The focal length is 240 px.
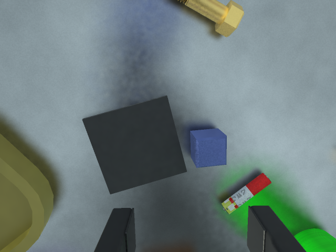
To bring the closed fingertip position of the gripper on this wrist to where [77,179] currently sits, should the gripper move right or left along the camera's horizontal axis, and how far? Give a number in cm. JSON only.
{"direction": "left", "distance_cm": 8.2}

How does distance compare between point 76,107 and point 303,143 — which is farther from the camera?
point 303,143

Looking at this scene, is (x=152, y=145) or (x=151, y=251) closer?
(x=152, y=145)

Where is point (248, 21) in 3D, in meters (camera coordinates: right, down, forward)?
(0.057, -0.074, 0.175)

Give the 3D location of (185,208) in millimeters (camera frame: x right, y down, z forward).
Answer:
(15, 70, 209)

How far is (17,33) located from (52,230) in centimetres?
15.0

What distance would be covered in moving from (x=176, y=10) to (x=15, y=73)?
0.117 m

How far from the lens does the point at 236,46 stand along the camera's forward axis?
0.584ft

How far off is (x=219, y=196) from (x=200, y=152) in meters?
0.060

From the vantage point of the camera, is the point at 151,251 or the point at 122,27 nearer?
the point at 122,27

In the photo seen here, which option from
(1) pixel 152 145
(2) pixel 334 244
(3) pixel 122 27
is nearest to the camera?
(3) pixel 122 27

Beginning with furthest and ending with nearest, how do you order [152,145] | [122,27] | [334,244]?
1. [334,244]
2. [152,145]
3. [122,27]

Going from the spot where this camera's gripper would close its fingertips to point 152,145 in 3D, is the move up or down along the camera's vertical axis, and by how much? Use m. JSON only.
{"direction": "up", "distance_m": 0.039}

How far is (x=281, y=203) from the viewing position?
21.9cm

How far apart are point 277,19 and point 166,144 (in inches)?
4.80

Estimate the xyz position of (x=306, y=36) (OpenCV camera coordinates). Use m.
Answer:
(0.103, -0.067, 0.182)

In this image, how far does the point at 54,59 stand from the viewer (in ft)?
0.544

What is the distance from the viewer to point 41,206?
171 millimetres

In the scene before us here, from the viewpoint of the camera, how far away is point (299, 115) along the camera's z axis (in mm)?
199

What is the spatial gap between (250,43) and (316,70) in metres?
0.059

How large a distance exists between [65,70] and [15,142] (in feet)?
0.210

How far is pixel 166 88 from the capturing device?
0.590 ft

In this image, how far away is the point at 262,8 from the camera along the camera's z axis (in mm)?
173

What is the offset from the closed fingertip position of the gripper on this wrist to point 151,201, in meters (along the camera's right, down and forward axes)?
(-0.026, 0.010, 0.073)

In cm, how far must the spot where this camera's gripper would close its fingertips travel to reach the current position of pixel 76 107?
11.3

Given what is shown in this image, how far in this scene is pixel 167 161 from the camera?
7.55 inches

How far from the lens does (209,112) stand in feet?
0.619
